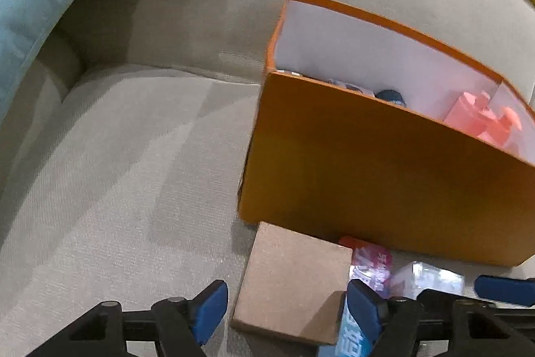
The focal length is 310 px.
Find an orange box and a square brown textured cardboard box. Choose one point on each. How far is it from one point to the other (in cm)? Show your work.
Orange box: pixel (337, 163), depth ~ 15.3 cm
Square brown textured cardboard box: pixel (296, 277), depth ~ 14.0 cm
Difference across the image ~ 5.9 cm
Depth difference = 15.3 - 14.0 = 1.3 cm
Distance = sqrt(difference across the image**2 + depth difference**2) = sqrt(5.9**2 + 1.3**2) = 6.0 cm
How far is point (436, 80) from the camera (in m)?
0.307
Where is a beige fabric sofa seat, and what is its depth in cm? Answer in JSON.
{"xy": [115, 168], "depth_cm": 21.1}
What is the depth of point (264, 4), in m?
0.295
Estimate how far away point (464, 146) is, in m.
0.135
